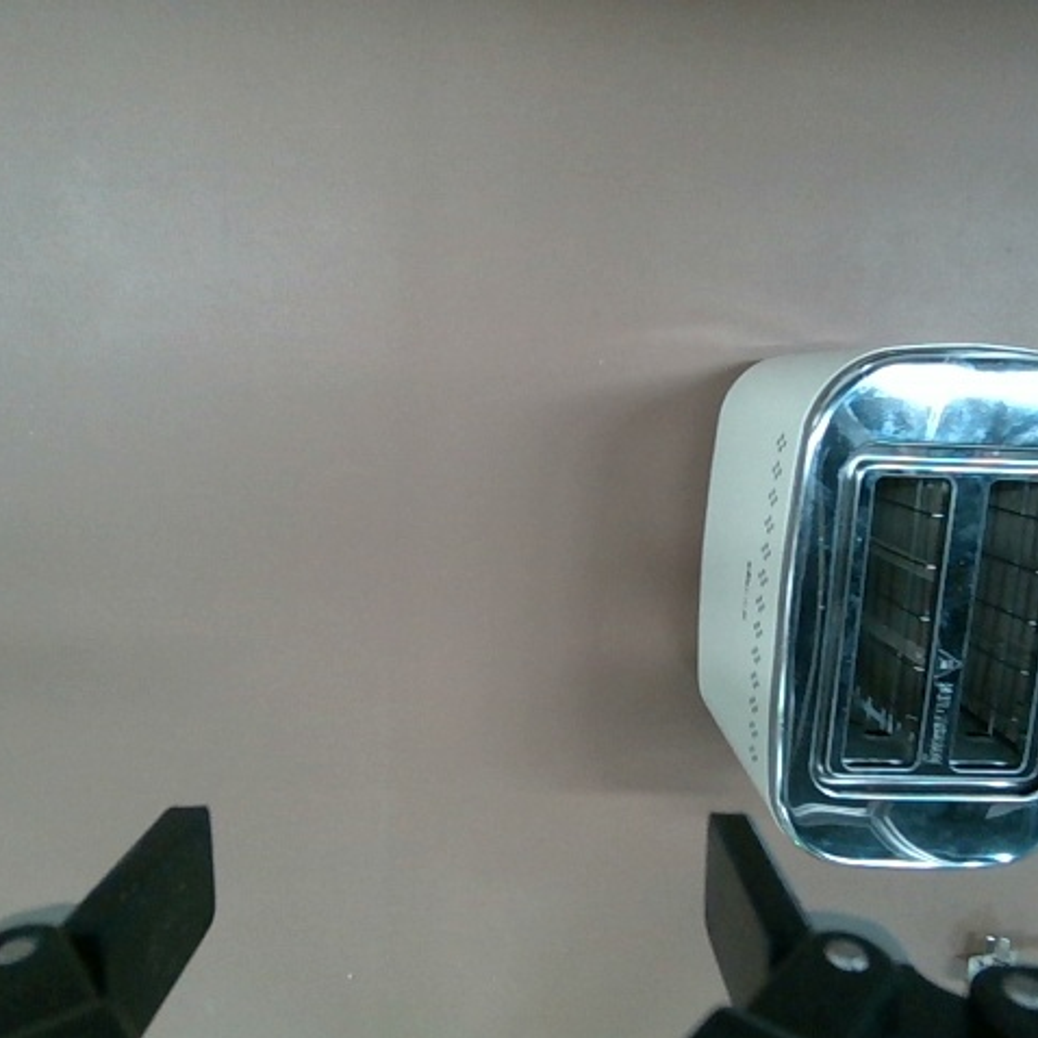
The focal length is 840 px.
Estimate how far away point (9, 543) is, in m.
0.541
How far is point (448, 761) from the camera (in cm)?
57.5
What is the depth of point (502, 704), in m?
0.569
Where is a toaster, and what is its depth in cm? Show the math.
Pixel: (915, 515)
Edge pixels: (889, 866), (929, 346)
Apparent span = √((929 - 889)² + (866 - 346)²) = 522 px
Real span ≈ 24.3 cm
Depth = focal length × real span / apparent span = 840 × 24.3 / 522 = 39.1 cm
